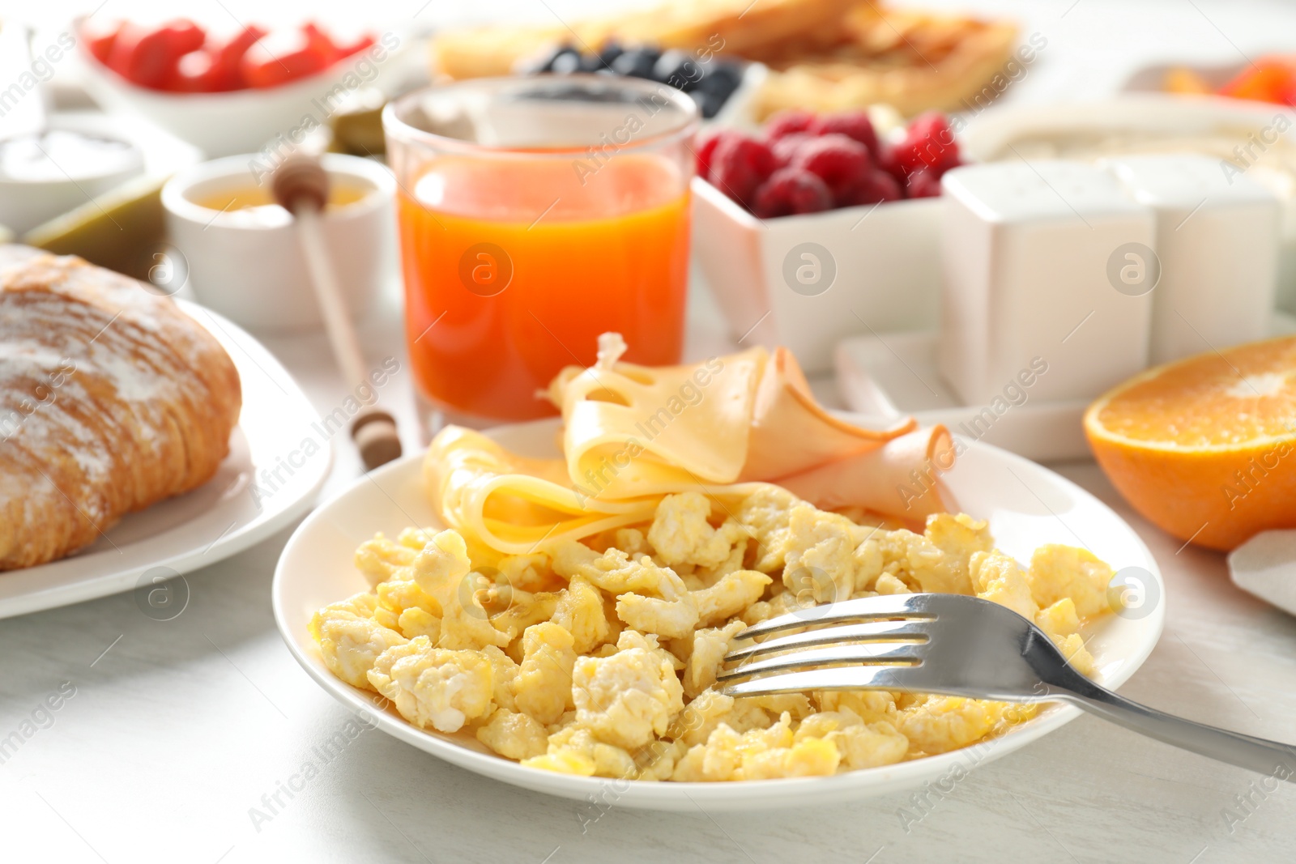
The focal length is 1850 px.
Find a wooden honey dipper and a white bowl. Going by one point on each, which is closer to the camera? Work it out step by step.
Wooden honey dipper: pixel (341, 333), depth ~ 57.3 cm
White bowl: pixel (971, 483), depth ~ 47.5 cm
Compare the depths: 47.5 < 57.3
Closer: white bowl
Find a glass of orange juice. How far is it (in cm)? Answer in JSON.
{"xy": [538, 233], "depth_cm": 51.4}
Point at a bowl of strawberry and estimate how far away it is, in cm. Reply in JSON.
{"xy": [227, 78], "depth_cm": 74.6}
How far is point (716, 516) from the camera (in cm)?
45.1
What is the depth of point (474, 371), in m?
0.537
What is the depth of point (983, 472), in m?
0.475
